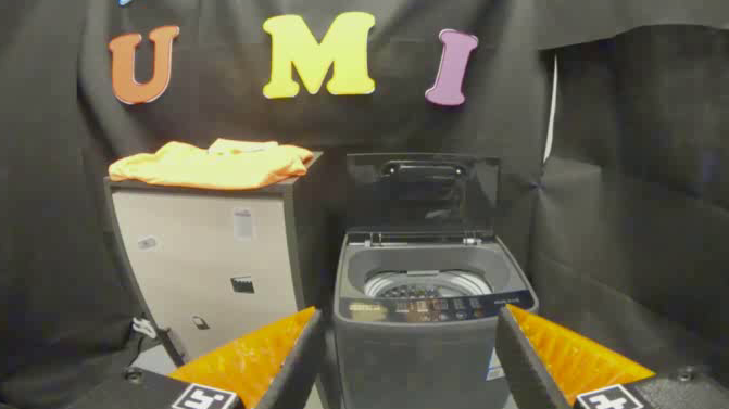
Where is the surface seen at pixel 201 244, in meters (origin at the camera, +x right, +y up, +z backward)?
(-0.293, -0.086, -0.574)

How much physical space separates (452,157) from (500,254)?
0.887 feet

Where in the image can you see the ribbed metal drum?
(424,283)

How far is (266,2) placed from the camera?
36.60 inches

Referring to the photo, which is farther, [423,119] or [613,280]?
[423,119]

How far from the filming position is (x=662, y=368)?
556mm

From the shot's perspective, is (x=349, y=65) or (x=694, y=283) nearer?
(x=694, y=283)

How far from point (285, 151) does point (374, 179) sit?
0.691ft

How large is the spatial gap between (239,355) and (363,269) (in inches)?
25.51

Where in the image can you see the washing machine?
(424, 358)

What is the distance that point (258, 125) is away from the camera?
1.074m

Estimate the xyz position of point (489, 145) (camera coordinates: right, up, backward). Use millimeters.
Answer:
(412, 222, -1097)

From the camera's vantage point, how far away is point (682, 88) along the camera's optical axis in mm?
472

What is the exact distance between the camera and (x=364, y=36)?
0.986 meters

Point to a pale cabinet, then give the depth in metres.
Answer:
[214, 277], 0.599 metres

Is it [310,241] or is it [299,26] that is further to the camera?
[299,26]

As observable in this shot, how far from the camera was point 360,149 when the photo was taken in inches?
44.44

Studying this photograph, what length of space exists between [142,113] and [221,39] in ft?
1.347

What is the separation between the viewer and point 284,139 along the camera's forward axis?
1098 mm

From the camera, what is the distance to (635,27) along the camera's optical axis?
53.8 centimetres
